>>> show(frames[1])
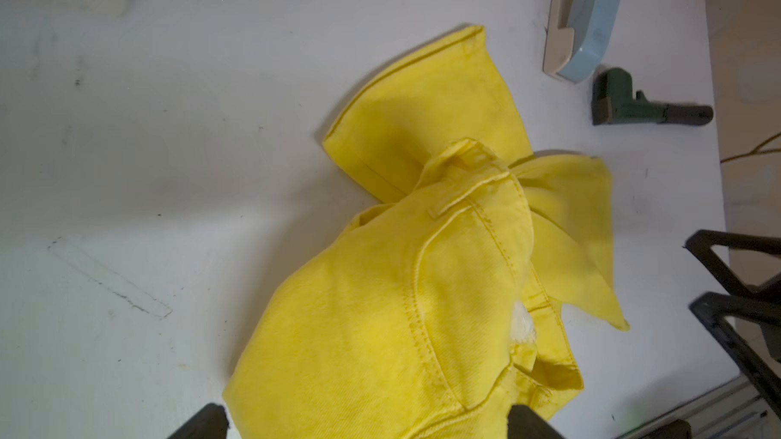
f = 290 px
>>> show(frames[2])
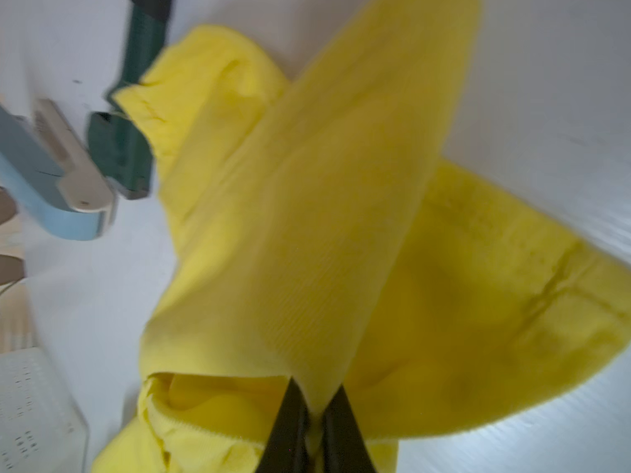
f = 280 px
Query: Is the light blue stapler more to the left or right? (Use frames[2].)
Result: left
